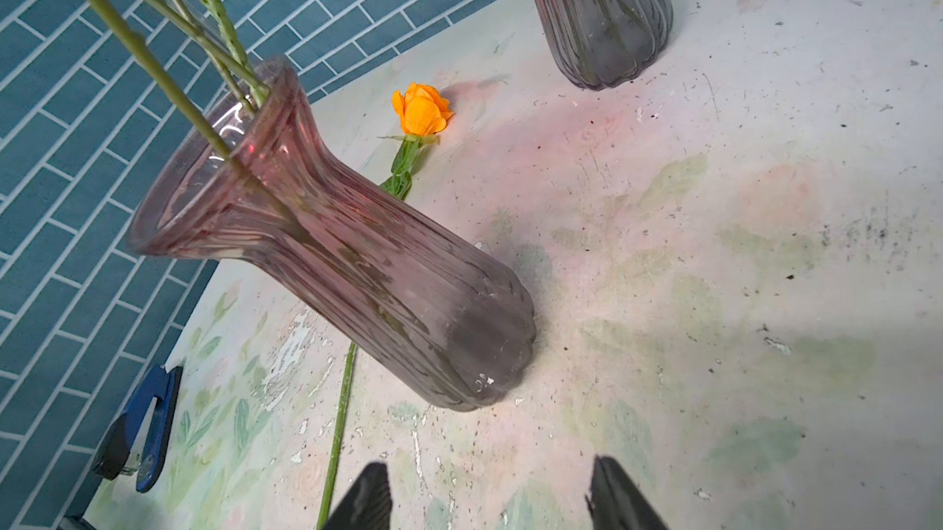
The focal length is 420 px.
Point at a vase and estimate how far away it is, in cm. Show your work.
Pixel: (421, 298)
Edge pixels: (185, 140), (533, 321)
Size in the image = sqrt((533 - 185)**2 + (321 - 140)**2) = 392 px
Physical size ~ 22.2 cm
Depth = focal length * physical size / size in the image = 420 * 22.2 / 392 = 23.8 cm
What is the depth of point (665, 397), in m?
0.234
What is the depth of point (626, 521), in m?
0.074
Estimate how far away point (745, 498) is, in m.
0.195
